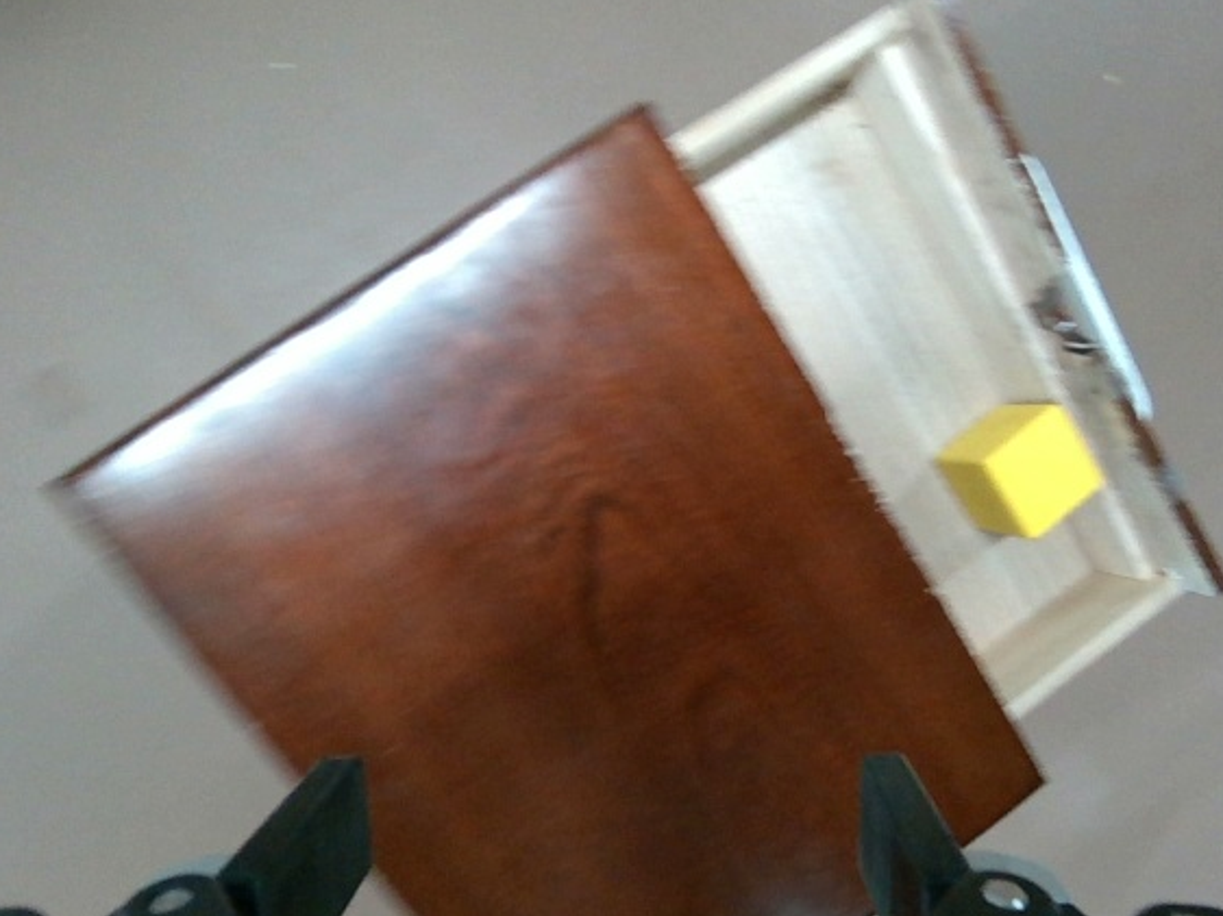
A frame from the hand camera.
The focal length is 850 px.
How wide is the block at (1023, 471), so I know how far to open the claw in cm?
Maybe 6.5 centimetres.
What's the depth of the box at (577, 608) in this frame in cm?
About 33.4 centimetres from the camera.
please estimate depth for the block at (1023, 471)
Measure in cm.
41.1 centimetres.
